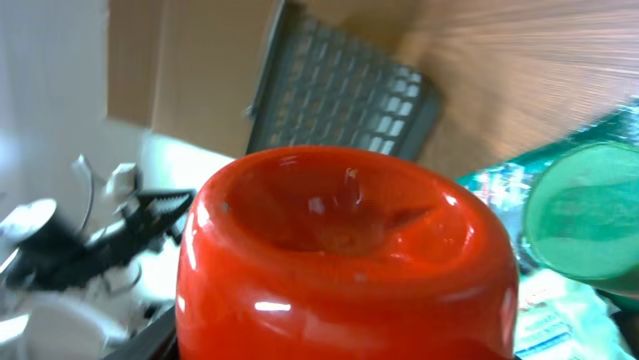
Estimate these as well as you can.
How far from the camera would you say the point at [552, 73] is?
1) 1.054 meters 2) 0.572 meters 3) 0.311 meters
3
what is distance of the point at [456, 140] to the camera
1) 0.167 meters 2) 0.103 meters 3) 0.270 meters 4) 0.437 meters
4
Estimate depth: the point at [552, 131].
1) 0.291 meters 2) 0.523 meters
1
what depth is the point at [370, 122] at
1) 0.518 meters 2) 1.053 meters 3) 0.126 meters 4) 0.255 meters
1
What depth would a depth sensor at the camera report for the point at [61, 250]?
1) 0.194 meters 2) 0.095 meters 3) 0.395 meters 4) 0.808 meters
3
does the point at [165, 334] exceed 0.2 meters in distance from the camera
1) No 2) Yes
1
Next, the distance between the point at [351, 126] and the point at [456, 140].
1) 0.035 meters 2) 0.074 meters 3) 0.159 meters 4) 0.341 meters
3
